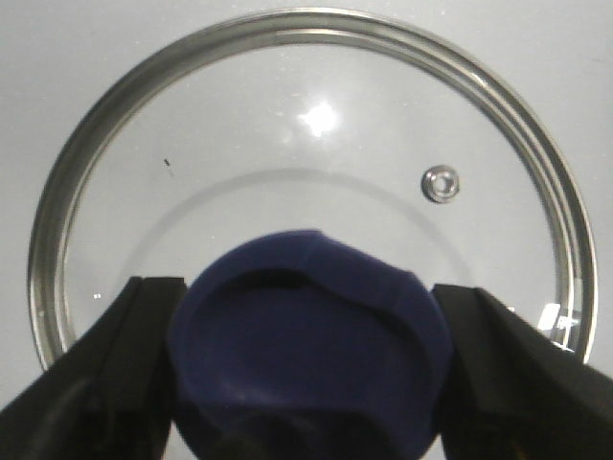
For this image, determine the depth of the surface at column 83, row 111.

19.6 cm.

The surface at column 421, row 337 vs the surface at column 190, row 158, which is nearer the lens?

The surface at column 421, row 337.

Farther one, the surface at column 34, row 280 or the surface at column 332, row 393?

The surface at column 34, row 280.

How much distance separates the camera from the surface at column 305, row 236?

8.4 cm.

The surface at column 371, row 172 is how far from the camera?

20.3 cm.

Next, the distance between the surface at column 34, row 280 and the surface at column 305, row 236.

14.0 cm.

how far is the surface at column 190, row 158 from the surface at column 332, row 393 in real life

13.9 cm.

